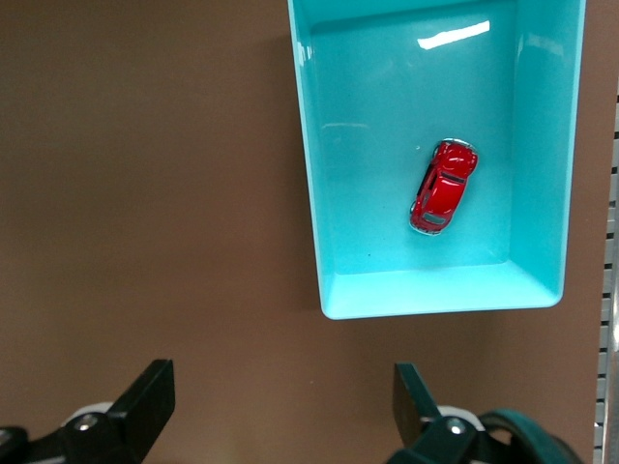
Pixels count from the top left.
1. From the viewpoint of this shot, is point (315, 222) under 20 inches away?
Yes.
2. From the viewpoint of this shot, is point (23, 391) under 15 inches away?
No.
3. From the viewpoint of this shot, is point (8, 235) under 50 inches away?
Yes.
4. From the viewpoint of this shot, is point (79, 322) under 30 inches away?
Yes.
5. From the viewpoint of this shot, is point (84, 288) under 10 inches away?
No.
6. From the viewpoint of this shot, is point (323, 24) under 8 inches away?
No.
